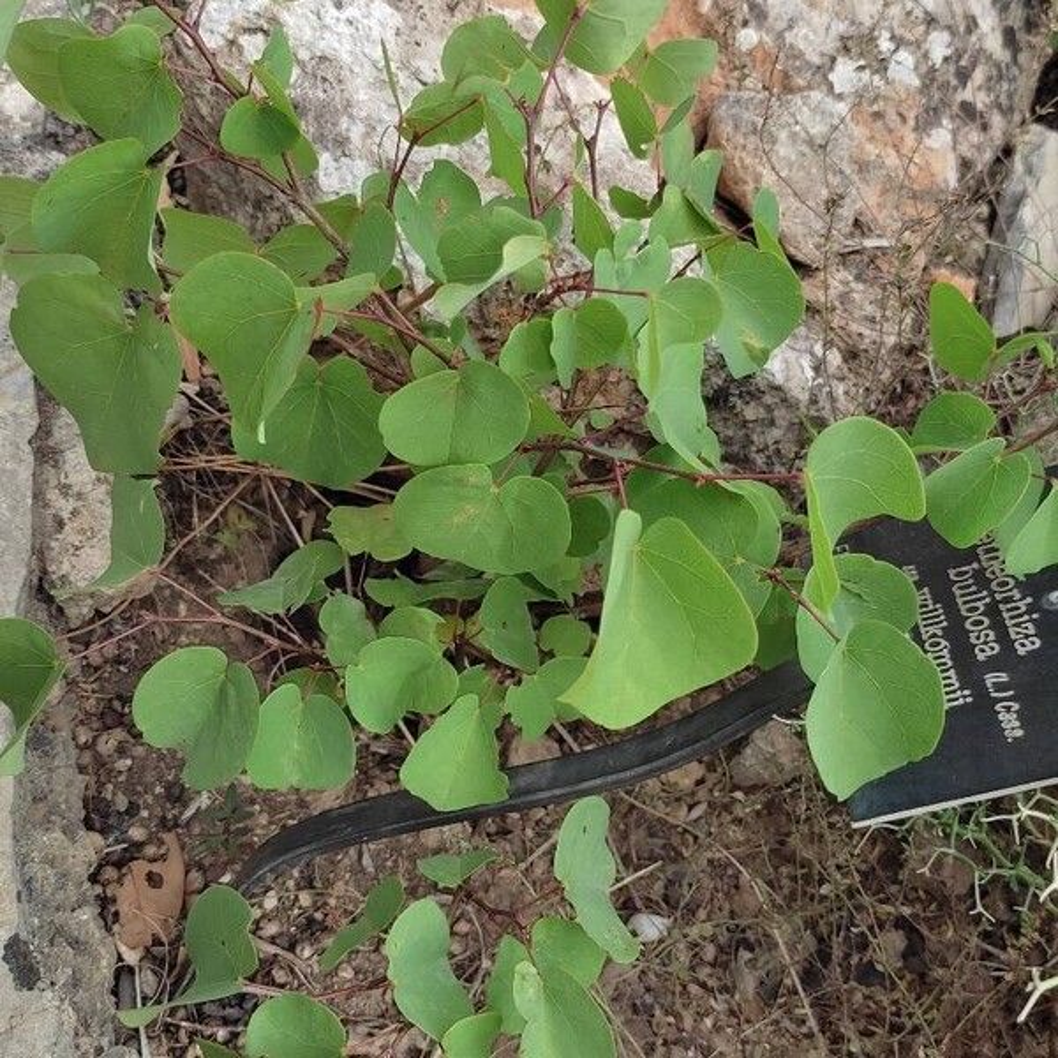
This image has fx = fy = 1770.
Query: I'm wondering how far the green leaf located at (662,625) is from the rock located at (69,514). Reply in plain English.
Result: A string stretched from the rock located at (69,514) to the green leaf located at (662,625) would measure 282 mm.
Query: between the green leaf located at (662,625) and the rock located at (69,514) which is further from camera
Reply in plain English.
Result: Comparing the green leaf located at (662,625) with the rock located at (69,514), the object at greater depth is the rock.
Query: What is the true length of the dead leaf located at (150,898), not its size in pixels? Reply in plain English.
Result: Taking its longest dimension, the dead leaf located at (150,898) measures about 47 mm.
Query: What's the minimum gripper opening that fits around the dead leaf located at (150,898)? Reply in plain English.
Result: The real-world width of the dead leaf located at (150,898) is close to 25 mm.
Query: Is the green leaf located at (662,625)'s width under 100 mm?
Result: yes
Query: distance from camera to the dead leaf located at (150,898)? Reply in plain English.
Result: Measured from the camera, the dead leaf located at (150,898) is 683 mm away.
